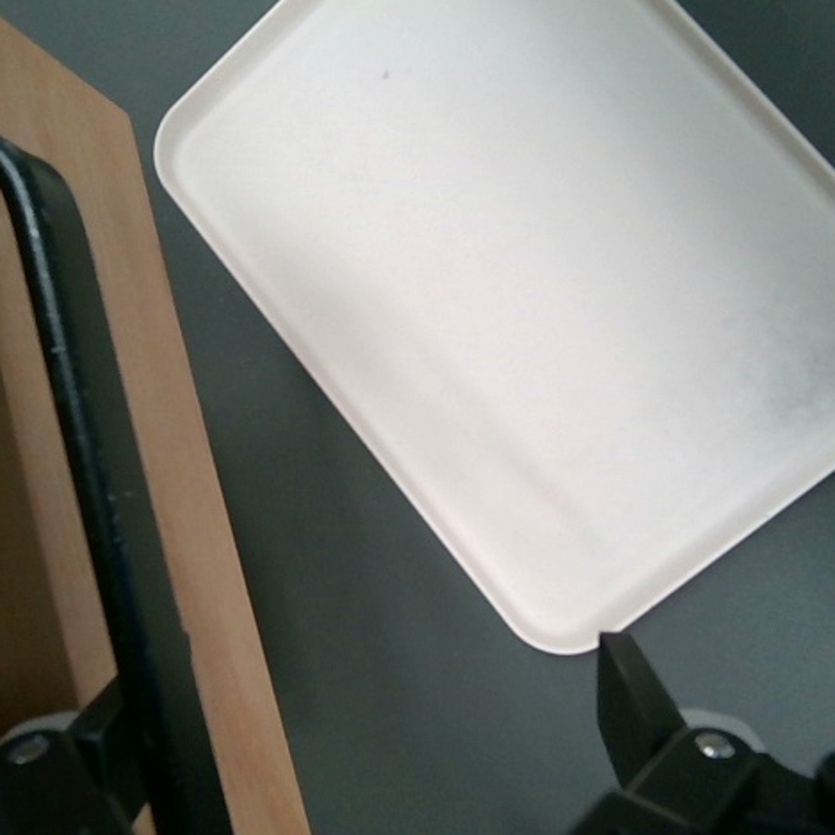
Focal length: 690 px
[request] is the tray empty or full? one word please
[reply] empty
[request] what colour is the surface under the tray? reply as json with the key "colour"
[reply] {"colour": "grey"}
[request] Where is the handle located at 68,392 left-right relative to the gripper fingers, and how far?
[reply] left 4.8 cm
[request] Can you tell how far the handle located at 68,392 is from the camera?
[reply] 11.0 cm
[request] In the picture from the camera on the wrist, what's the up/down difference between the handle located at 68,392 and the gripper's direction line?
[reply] up 6.1 cm
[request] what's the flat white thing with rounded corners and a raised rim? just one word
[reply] tray
